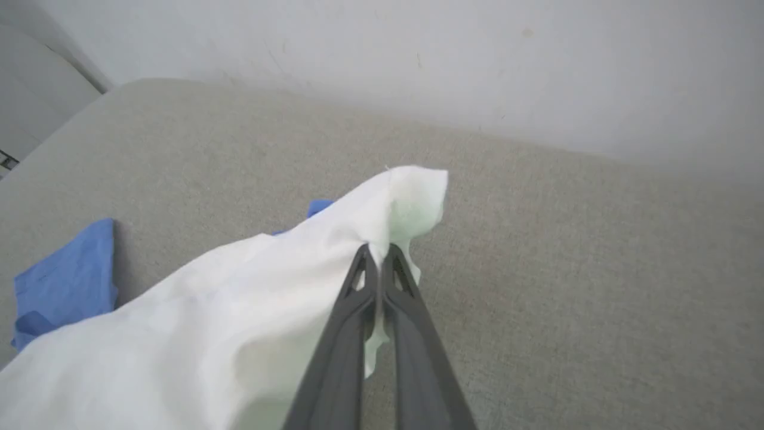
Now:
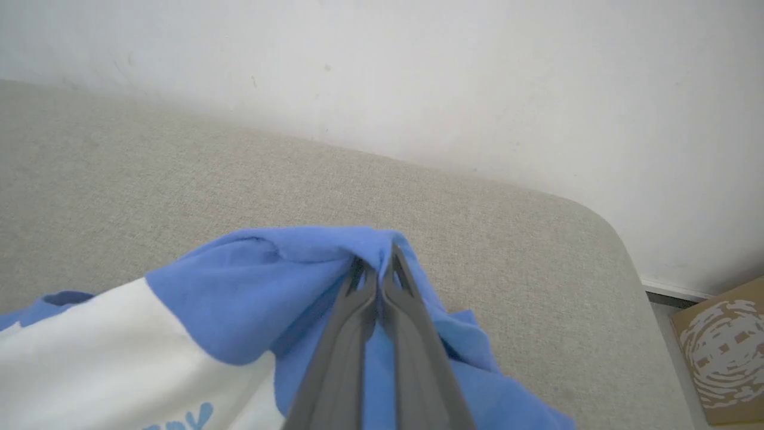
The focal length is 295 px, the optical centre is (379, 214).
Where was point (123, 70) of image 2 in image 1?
[275, 62]
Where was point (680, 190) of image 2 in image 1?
out of view
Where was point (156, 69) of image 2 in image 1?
[306, 58]
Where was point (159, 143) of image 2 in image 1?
[322, 151]
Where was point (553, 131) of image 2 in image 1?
out of view
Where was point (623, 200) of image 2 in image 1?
out of view
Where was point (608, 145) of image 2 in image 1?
out of view
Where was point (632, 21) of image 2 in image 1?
out of view
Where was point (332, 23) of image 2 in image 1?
out of view
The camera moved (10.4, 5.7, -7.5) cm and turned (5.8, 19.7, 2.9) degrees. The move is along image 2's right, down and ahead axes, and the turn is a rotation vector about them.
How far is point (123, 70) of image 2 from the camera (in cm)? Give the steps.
Same point in image 1: (275, 62)
Lens distortion: too large to triangulate
Estimated depth ≈ 50.9 cm
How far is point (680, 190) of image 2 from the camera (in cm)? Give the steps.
Same point in image 1: out of view, so can't triangulate
Estimated depth ≈ 47.7 cm
